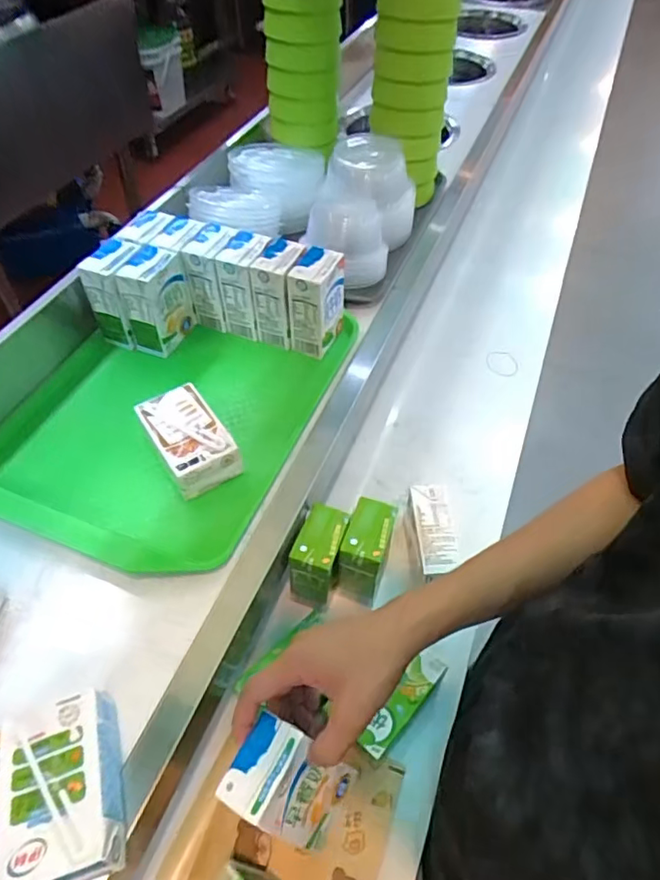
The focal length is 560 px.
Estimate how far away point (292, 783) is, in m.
0.390
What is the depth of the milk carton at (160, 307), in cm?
64.8
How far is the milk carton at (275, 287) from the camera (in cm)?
64.9
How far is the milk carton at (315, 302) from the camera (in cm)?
64.3
